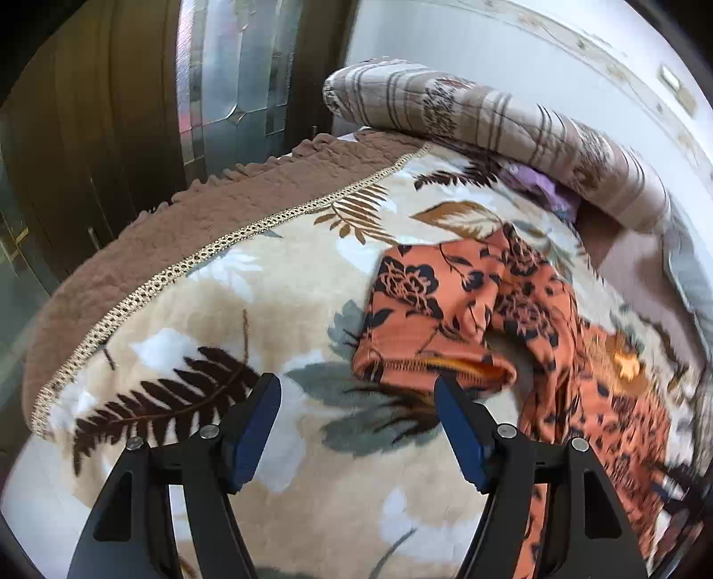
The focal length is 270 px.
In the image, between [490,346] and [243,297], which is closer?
[243,297]

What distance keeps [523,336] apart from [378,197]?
257mm

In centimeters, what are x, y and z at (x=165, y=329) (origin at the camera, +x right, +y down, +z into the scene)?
(-14.5, 1.8, 17.1)

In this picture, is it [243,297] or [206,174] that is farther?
[206,174]

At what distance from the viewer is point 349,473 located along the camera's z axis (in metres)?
0.15

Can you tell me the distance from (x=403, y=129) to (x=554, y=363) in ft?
1.65

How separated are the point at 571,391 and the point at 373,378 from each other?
211 millimetres

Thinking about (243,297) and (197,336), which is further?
(243,297)

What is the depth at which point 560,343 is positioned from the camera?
18.7 cm

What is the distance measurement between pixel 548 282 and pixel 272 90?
0.81m

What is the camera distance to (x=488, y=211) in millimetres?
382

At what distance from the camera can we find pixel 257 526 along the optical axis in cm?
11.8

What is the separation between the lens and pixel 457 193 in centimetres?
40.6

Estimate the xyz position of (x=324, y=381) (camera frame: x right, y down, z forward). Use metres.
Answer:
(-0.022, 0.052, 0.183)

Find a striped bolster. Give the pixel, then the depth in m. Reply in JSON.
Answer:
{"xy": [490, 116], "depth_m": 0.326}

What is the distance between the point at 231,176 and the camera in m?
0.30

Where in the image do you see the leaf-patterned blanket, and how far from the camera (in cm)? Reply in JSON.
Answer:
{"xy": [222, 311], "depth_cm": 19.3}

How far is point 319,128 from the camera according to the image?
0.80 m

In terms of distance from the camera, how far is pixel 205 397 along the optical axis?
6.12 inches

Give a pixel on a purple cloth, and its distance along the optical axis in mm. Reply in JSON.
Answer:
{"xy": [539, 187], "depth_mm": 383}
